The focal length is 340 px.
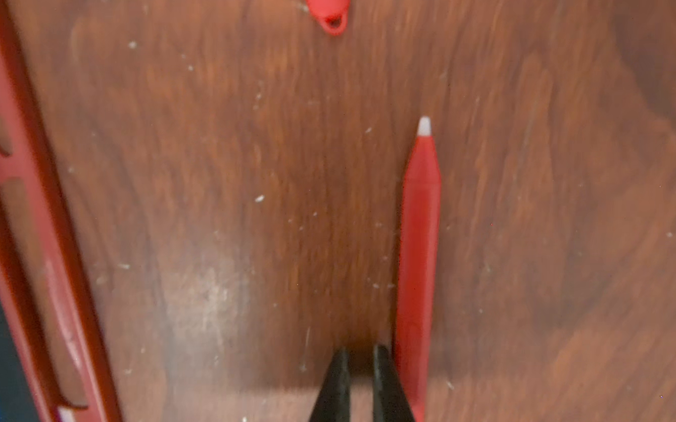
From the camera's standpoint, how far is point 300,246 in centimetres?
8.8

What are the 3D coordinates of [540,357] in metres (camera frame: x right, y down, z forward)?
(0.060, 0.040, 0.100)

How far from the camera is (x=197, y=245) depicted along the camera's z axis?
0.288 feet

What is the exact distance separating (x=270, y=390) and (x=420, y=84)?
0.09 metres

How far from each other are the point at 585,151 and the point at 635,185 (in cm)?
1.8

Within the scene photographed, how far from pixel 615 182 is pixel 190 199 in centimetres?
10.8

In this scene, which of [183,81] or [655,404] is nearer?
[183,81]

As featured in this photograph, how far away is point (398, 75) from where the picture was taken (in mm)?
75

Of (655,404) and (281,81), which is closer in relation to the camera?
(281,81)

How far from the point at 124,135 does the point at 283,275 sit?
0.155ft

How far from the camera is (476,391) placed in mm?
103

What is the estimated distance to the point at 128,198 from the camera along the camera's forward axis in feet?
0.28

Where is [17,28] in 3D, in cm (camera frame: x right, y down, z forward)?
(-6.6, -3.6, 7.3)

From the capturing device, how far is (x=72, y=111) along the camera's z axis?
7.8cm

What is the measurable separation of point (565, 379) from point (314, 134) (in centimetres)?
10.2

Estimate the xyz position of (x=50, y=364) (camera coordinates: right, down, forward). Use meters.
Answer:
(-0.073, 0.036, 0.098)

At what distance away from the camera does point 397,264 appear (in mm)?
90

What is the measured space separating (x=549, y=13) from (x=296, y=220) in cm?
7.5

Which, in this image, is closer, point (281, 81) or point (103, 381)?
point (281, 81)

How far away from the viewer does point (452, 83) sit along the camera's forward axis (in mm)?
75

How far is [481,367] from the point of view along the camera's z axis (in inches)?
3.94
